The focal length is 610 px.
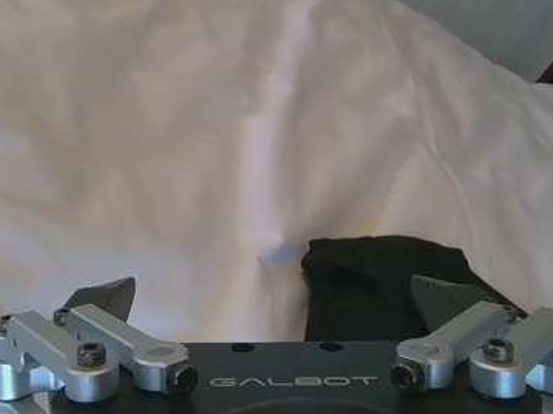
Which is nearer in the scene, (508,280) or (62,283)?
(62,283)

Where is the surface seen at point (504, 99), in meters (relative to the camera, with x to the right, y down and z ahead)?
(0.410, -0.194, 1.106)

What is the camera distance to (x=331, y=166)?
1.610ft

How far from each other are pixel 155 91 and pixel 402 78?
438 mm

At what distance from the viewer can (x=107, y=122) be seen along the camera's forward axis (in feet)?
1.21

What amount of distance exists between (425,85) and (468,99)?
135 millimetres

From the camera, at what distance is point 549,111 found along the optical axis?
1252mm

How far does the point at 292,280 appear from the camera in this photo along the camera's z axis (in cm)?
35.3

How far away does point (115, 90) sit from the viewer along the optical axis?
0.40 metres

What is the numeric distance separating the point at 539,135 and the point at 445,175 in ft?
1.72

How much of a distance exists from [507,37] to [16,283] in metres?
3.67

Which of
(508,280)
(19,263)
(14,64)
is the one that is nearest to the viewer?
(19,263)

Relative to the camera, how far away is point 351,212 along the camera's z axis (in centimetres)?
45.3

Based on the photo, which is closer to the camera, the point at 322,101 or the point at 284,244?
the point at 284,244

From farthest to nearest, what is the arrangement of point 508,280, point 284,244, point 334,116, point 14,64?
1. point 334,116
2. point 508,280
3. point 284,244
4. point 14,64

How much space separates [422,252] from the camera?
1.407 feet

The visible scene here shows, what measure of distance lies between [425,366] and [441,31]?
53.58 inches

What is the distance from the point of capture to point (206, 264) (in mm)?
329

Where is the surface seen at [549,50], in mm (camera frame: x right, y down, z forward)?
(1568, -905, 3516)

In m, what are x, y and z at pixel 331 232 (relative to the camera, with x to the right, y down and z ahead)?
(0.037, 0.017, 0.418)

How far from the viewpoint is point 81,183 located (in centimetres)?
30.9

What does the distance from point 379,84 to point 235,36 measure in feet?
0.70
